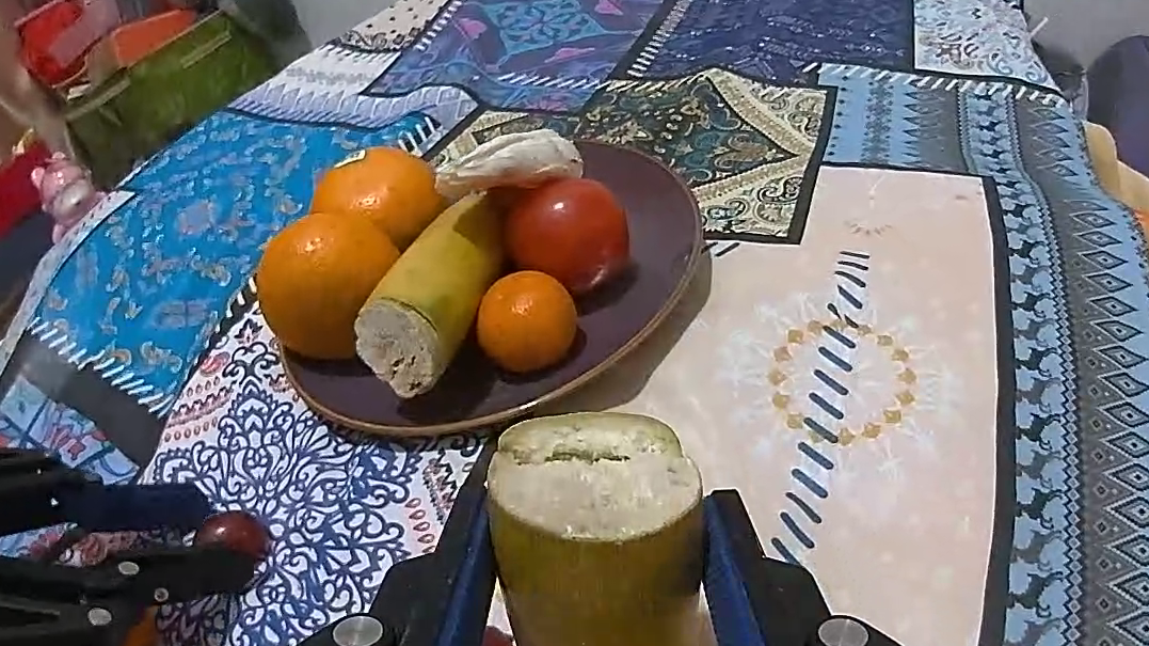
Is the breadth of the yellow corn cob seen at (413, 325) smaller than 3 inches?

yes

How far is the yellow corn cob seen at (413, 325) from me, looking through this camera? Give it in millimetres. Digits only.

206

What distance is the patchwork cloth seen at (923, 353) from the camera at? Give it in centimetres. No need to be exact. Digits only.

23

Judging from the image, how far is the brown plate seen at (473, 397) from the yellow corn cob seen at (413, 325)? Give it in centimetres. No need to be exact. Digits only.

4

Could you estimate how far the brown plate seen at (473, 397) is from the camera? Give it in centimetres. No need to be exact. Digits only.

24

